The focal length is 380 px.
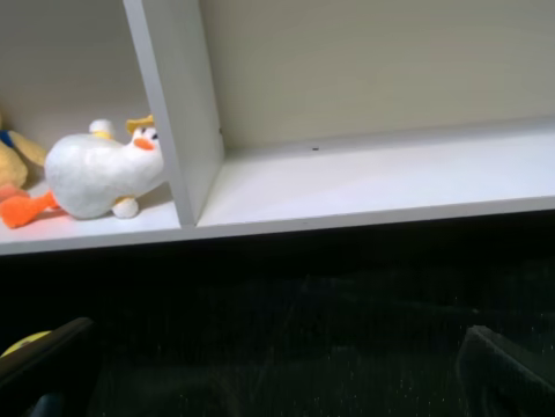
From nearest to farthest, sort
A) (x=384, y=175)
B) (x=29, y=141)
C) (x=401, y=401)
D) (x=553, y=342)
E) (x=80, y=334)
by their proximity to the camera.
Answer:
1. (x=80, y=334)
2. (x=401, y=401)
3. (x=553, y=342)
4. (x=384, y=175)
5. (x=29, y=141)

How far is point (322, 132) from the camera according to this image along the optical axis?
0.460 meters

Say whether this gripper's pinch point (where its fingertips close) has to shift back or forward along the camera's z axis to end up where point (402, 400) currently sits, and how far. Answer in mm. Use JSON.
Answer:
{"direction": "forward", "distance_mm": 153}

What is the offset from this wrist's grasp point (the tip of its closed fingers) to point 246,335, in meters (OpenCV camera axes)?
(-0.027, 0.076, 0.222)

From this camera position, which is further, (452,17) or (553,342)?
(452,17)

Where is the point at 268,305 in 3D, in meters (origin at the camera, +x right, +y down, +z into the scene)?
(-0.008, 0.090, 0.352)

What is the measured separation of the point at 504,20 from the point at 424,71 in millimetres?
92

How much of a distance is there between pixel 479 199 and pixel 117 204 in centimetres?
30.4

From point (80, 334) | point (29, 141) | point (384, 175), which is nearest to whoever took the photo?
point (80, 334)

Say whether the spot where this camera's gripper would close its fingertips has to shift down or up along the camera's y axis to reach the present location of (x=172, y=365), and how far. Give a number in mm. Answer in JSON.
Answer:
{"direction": "down", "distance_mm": 94}

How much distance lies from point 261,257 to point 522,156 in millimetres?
280

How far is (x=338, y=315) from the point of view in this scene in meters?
0.329

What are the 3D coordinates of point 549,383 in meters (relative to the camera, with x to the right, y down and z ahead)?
(0.050, 0.032, 0.068)

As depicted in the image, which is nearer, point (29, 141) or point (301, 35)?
point (301, 35)

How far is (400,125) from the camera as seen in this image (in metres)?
0.454

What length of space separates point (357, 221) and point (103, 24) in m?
0.333

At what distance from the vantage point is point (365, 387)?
0.264 m

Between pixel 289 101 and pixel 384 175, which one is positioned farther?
pixel 289 101

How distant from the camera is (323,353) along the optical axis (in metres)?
0.294

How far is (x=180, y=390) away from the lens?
0.280 m

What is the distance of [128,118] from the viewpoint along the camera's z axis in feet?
1.447

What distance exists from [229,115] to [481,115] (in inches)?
11.74

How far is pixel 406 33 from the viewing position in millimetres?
408

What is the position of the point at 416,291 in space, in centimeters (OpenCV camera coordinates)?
(12.7, 7.6, 34.4)

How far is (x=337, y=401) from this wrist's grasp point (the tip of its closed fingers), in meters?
0.191

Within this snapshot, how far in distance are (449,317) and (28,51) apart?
0.497 metres

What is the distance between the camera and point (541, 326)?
0.293 meters
